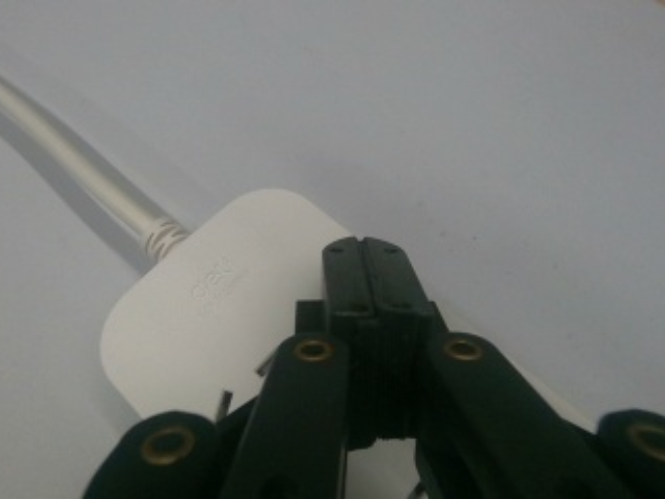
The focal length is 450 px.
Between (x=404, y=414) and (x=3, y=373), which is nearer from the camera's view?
(x=404, y=414)

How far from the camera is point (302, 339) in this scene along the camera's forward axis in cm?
7.5

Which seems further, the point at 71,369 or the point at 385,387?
the point at 71,369

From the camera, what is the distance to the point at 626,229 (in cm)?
16.3

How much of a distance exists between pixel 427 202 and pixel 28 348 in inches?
5.50

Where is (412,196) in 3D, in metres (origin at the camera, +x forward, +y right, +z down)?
(0.165, 0.029, -0.019)

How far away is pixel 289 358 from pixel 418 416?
25 millimetres

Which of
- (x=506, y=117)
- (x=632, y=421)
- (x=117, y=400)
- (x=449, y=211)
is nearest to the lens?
(x=632, y=421)

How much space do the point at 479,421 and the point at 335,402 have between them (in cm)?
1.8

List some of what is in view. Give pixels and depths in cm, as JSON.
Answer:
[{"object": "power strip", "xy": [223, 302], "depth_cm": 11.1}]

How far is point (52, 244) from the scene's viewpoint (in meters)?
0.150

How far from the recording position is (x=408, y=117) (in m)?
0.181

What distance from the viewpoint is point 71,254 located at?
5.84 inches

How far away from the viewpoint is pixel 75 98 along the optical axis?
17.8 centimetres

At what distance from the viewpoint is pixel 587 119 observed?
0.606 feet

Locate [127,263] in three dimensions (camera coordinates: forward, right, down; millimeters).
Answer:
(148, -69, 5)

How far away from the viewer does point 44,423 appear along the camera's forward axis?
0.125 metres

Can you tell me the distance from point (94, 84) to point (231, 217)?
0.366 ft
